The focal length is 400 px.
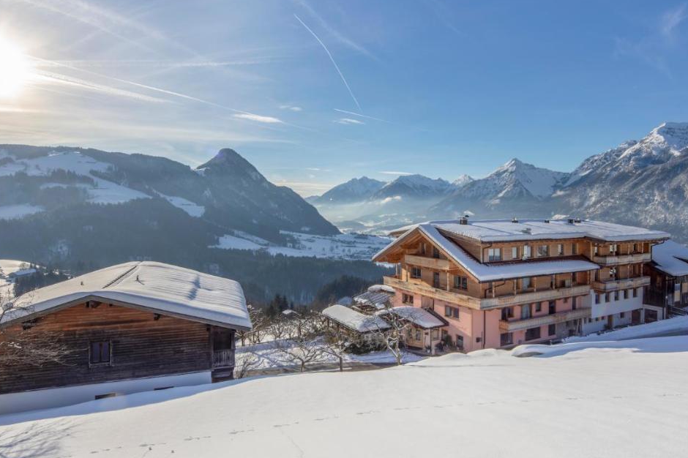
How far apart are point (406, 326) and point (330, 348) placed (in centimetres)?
641

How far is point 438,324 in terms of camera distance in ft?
108

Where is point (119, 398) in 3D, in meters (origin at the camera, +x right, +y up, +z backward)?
(-7.50, -5.79, -14.05)

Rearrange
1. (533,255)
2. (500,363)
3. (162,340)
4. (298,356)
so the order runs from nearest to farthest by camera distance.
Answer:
(500,363), (162,340), (298,356), (533,255)

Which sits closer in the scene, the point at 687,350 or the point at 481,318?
the point at 687,350

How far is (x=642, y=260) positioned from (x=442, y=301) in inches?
852

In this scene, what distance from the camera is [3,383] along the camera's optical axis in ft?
55.0

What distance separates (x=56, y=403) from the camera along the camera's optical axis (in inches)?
673

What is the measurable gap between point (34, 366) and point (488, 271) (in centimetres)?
2724

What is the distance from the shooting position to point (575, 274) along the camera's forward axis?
35.2 metres

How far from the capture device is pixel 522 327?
31.3 m

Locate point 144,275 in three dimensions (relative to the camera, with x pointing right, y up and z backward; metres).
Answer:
(-10.67, -2.62, -22.88)

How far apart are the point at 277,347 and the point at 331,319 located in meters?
5.63

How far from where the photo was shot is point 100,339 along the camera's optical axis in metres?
17.7

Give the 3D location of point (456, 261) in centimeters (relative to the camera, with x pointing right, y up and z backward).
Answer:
(913, -265, -3104)

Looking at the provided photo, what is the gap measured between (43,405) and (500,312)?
2895cm

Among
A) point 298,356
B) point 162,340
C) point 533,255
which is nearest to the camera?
point 162,340

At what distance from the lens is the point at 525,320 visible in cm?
3144

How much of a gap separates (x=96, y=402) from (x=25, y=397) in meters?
5.02

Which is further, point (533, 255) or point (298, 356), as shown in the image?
point (533, 255)

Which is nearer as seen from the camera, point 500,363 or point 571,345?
point 500,363

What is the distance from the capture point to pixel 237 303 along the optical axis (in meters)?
22.0

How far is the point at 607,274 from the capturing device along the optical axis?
3580cm
